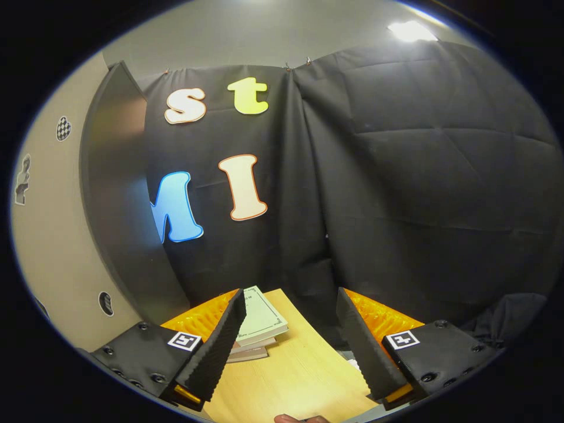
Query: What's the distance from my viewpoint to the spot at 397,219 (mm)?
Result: 533 millimetres
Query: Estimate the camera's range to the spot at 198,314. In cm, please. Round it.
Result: 10 centimetres
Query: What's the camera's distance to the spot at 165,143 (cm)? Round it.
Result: 62 centimetres
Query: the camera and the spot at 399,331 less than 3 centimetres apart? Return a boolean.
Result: false
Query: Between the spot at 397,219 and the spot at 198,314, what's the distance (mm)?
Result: 618 millimetres
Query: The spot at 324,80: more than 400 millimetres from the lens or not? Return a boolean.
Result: true
